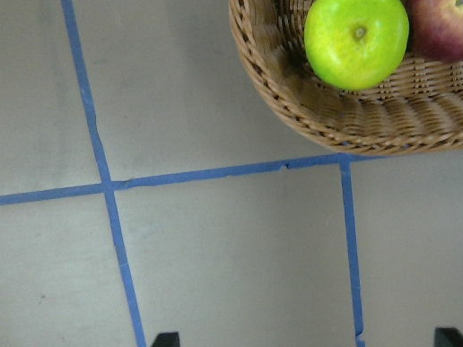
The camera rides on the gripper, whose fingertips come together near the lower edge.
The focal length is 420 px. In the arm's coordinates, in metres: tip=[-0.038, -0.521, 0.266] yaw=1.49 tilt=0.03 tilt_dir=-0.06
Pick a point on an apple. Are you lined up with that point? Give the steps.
Apple: at (356, 27)
Spot straight below the gripper: (285, 208)
Gap right in the image ≈ 0.053 m
Gap up in the image ≈ 0.154 m
Image right, in the arm's axes = (cos(yaw), sin(yaw)) = (cos(1.49), sin(1.49)) = (0.081, 0.997)
Image up, in the arm's axes = (-sin(yaw), cos(yaw)) = (-0.997, 0.081)
Move = gap right × image right + gap up × image up = 0.053 × (0.081, 0.997) + 0.154 × (-0.997, 0.081) = (-0.149, 0.065) m
New position = tip + move = (-0.038, -0.521) + (-0.149, 0.065) = (-0.187, -0.456) m
Length of the move = √((-0.149)² + 0.065²) = 0.163 m
Lined up (within 0.02 m)? 0.163 ≥ 0.02, so no
